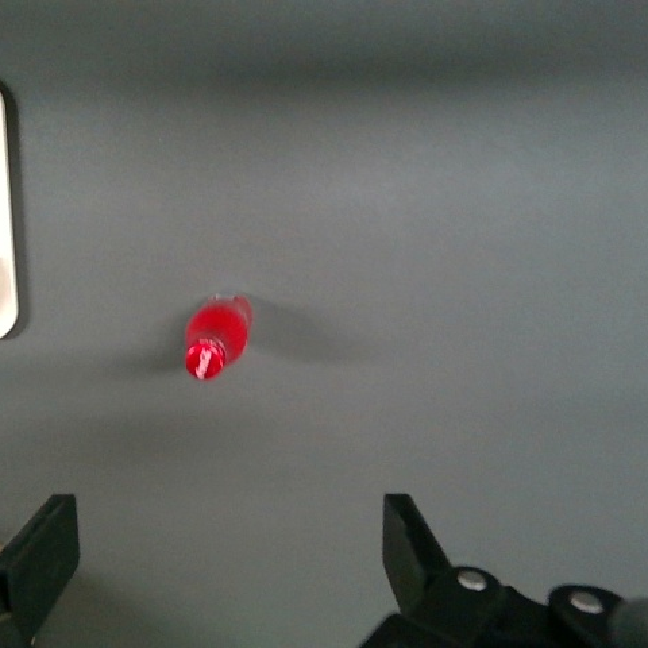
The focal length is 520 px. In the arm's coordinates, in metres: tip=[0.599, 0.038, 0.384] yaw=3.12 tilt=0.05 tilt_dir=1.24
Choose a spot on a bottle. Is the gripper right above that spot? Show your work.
Bottle: pixel (216, 331)
Spot straight below the gripper: (255, 309)
Offset right in the picture ~ -0.025 m
Offset up in the picture ~ 0.006 m (measured parallel to the ground, though from here the point appears below the landing spot)
Picture right, in the arm's axes = (cos(yaw), sin(yaw)) = (cos(3.12), sin(3.12)) = (-1.000, 0.022)
Picture up, in the arm's axes = (-sin(yaw), cos(yaw)) = (-0.022, -1.000)
Move = offset right * picture right + offset up * picture up = -0.025 * (-1.000, 0.022) + 0.006 * (-0.022, -1.000) = (0.025, -0.007) m
Target = tip + move = (0.599, 0.038) + (0.025, -0.007) = (0.624, 0.031) m
Length of the move = sqrt(0.025**2 + (-0.007)**2) = 0.026 m
Lined up (within 0.02 m)? 0.026 >= 0.02, so no
